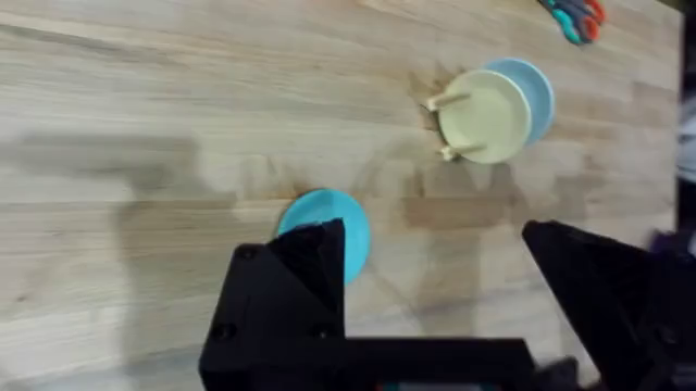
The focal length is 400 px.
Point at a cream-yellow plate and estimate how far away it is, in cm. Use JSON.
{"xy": [486, 118], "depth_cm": 47.1}
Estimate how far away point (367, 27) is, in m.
0.471
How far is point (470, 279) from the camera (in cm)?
56.7
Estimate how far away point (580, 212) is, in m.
0.701
